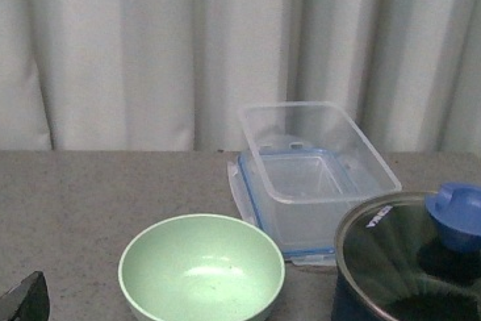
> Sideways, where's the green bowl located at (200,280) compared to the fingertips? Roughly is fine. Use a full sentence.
Centering the tool tip on the green bowl calls for a sideways translation of 2 centimeters to the left.
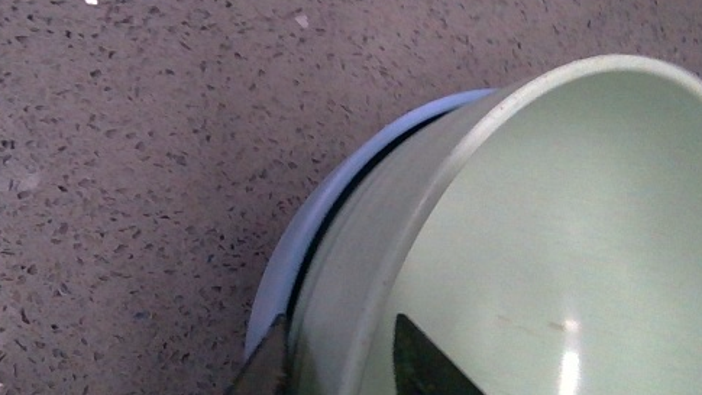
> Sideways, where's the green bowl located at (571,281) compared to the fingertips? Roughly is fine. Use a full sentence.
Centering the tool tip on the green bowl located at (571,281) calls for a sideways translation of 8 centimeters to the right.
